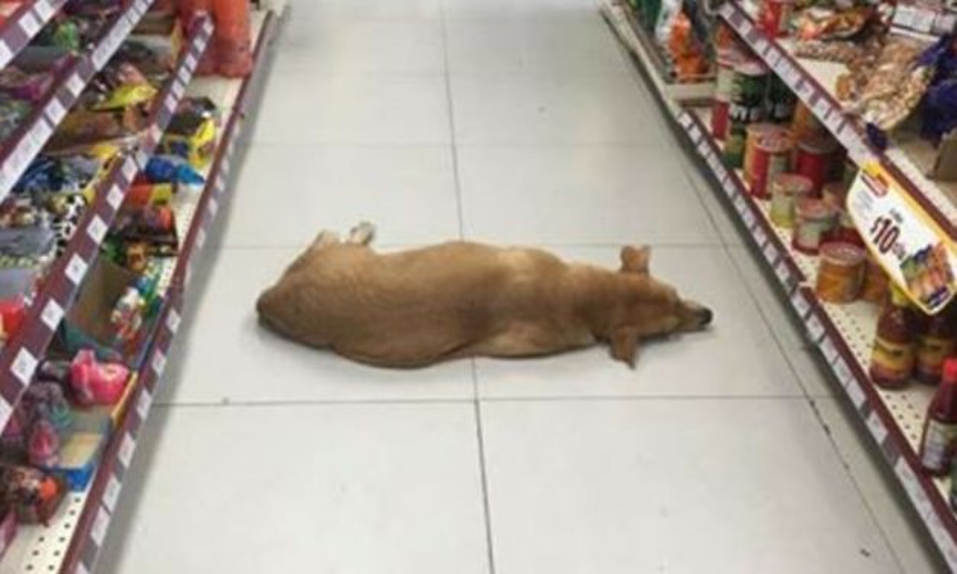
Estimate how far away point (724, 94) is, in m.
3.525
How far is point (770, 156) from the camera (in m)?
3.172
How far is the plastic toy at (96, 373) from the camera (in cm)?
219.9
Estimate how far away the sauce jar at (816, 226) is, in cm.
288.3
